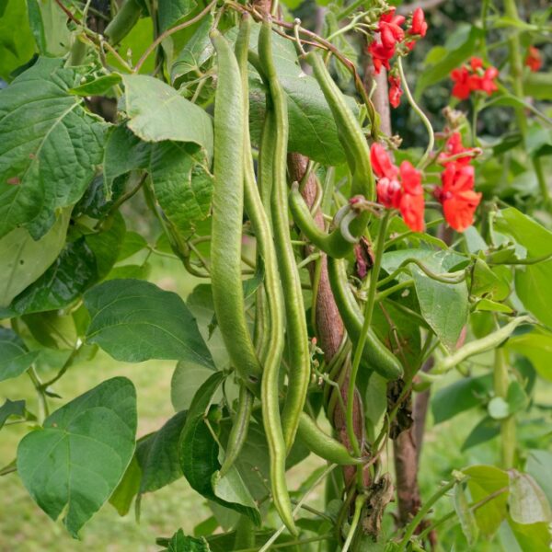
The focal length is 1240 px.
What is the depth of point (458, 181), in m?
0.630
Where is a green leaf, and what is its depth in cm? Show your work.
Location: (80, 453)
Edge pixels: (43, 510), (126, 379)
Apparent size = sqrt((126 - 43)^2 + (510 - 379)^2) = 155 px
True size ≈ 8.5 cm
Depth = focal length * true size / apparent size = 1240 * 8.5 / 155 = 68.0 cm
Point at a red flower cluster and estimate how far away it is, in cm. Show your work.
Location: (457, 185)
Edge pixels: (454, 132), (460, 231)
Apparent size = sqrt((460 - 454)^2 + (231 - 132)^2) = 99 px
True size ≈ 5.0 cm
Depth = focal length * true size / apparent size = 1240 * 5.0 / 99 = 62.6 cm
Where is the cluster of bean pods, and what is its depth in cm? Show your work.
Location: (277, 258)
Edge pixels: (262, 23), (295, 531)
Apparent size = sqrt((295 - 262)^2 + (531 - 23)^2) = 509 px
True size ≈ 27.2 cm
Depth = focal length * true size / apparent size = 1240 * 27.2 / 509 = 66.3 cm
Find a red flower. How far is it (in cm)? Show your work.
Location: (397, 188)
Edge pixels: (373, 143), (422, 230)
Apparent size = sqrt((422 - 373)^2 + (230 - 143)^2) = 100 px
True size ≈ 4.8 cm
Depth = focal length * true size / apparent size = 1240 * 4.8 / 100 = 59.5 cm
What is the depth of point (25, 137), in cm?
70.3
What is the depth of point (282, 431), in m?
0.673
